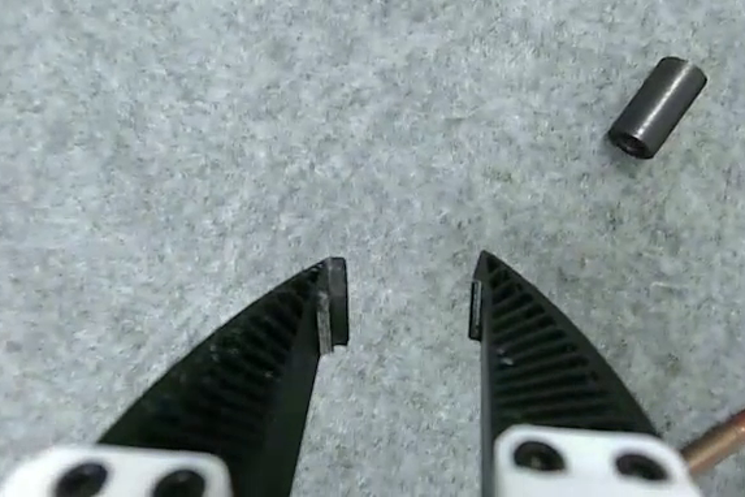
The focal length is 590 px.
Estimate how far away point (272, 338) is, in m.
0.106
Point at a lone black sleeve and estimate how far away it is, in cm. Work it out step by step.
Location: (655, 106)
Edges: (625, 151), (689, 63)
Apparent span = √((689 - 625)² + (151 - 63)²) = 109 px
True span ≈ 3.3 cm
Depth = focal length × true span / apparent span = 590 × 3.3 / 109 = 17.9 cm
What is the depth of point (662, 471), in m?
0.072
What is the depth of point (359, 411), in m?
0.191
